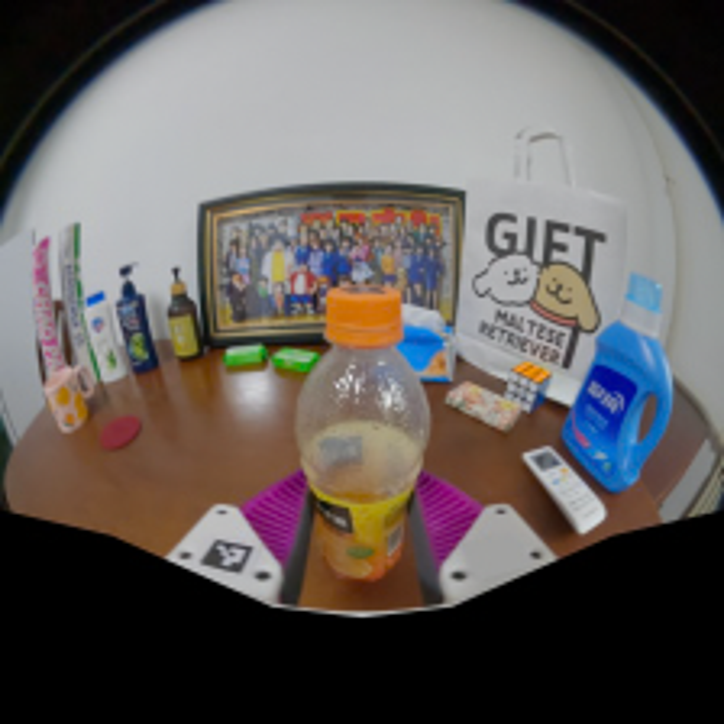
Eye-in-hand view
Where in the image can you see a remote?
[560, 486]
How far off is the gift bag from whoever took this picture? Round it. Write numbers in words.
Fourteen inches
Distance from camera: which is greater, the bottle located at [366, 437] or point [318, 263]?
Point [318, 263]
